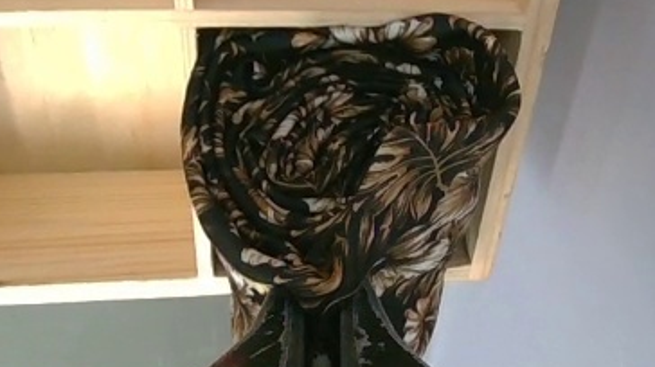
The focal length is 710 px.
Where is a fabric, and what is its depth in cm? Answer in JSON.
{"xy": [339, 144], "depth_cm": 13.4}
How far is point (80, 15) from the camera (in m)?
0.14
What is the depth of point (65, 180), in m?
0.22
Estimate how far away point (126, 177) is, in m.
0.22
